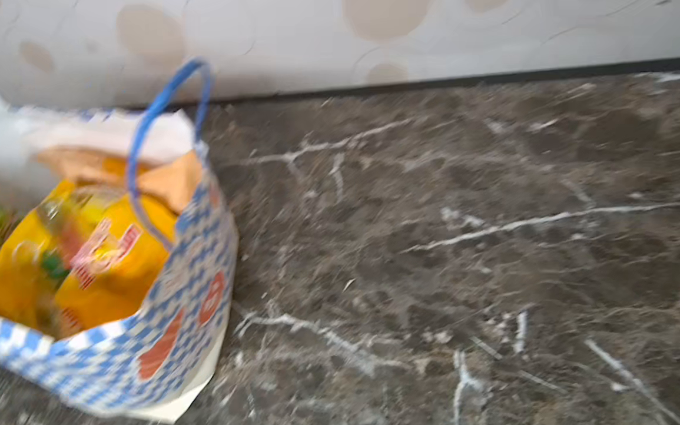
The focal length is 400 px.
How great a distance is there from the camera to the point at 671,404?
0.39m

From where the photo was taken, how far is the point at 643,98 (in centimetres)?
54.0

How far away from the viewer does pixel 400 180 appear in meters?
0.52

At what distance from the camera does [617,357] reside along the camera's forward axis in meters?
0.41

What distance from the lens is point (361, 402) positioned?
1.327ft

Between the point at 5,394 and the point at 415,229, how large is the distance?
0.57m

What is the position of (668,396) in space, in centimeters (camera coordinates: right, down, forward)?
(27.6, 15.2, 39.5)

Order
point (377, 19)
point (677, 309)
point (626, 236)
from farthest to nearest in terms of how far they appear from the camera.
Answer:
point (377, 19)
point (626, 236)
point (677, 309)

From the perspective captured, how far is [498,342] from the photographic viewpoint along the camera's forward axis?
425 mm

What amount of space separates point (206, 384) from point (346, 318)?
0.18m

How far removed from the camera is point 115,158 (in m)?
0.37

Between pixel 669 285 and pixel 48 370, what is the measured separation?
0.55 metres

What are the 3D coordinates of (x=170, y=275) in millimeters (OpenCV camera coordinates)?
(-113, 39, 245)

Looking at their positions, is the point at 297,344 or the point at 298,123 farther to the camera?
the point at 298,123

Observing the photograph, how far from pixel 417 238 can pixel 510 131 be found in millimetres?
170

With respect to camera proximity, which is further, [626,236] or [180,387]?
[626,236]

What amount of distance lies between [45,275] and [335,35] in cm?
45.5

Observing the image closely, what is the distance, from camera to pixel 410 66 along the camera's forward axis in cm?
60.7

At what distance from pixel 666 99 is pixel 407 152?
0.27 meters

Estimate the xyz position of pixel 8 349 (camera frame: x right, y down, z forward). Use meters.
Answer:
(-0.224, 0.087, 0.222)

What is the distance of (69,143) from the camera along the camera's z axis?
0.38 meters

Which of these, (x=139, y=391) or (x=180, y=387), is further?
(x=180, y=387)

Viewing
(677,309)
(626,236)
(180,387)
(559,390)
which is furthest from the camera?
(626,236)
